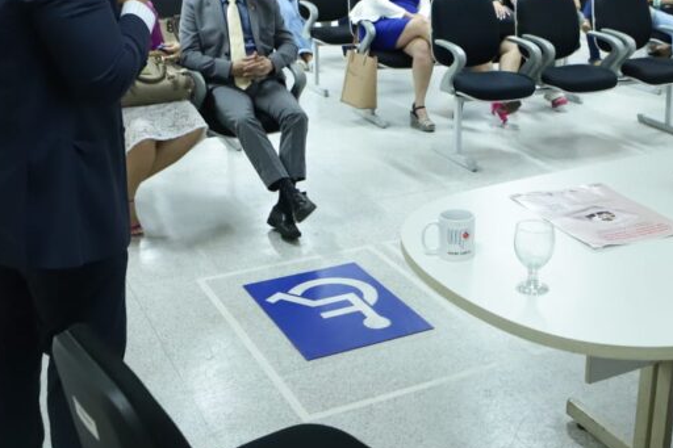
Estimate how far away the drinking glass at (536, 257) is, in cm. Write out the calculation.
Endpoints: (534, 218), (534, 295)
True size ~ 15.4 cm
Size in pixels = 295 - 218 = 77 px
Focal length ~ 900 px
Depth = focal length * true size / size in pixels = 900 * 15.4 / 77 = 180.0 cm
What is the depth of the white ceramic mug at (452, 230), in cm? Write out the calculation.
Endpoints: (423, 233), (474, 233)
True size ~ 11.1 cm
Size in pixels = 474 - 423 = 51 px
Depth = focal length * true size / size in pixels = 900 * 11.1 / 51 = 195.9 cm
